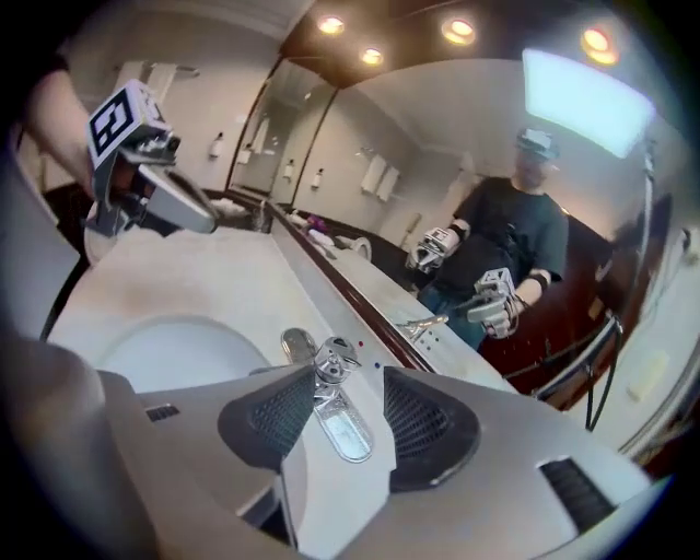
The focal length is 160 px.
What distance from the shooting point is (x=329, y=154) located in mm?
1182

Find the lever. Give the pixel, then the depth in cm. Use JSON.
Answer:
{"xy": [335, 360], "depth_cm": 19.5}

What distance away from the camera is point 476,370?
45.7cm

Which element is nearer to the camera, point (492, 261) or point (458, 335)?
point (492, 261)

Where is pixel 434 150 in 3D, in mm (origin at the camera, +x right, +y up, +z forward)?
(936, 1486, 1447)

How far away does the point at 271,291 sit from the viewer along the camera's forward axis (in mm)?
419

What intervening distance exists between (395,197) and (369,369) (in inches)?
76.30

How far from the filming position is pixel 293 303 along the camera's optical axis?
1.369 feet

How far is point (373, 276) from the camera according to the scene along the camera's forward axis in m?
0.883

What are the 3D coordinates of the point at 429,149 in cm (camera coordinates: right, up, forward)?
(88.9, 152.3, 148.2)

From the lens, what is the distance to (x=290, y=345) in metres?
0.300

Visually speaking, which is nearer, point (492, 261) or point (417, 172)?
point (492, 261)

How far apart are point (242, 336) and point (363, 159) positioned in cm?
169.9

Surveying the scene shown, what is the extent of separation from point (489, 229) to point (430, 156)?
1.533 meters

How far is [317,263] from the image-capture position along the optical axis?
427 mm

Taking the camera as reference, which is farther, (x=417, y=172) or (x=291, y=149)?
(x=417, y=172)

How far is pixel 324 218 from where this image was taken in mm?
1504

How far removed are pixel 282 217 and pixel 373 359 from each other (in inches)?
25.71
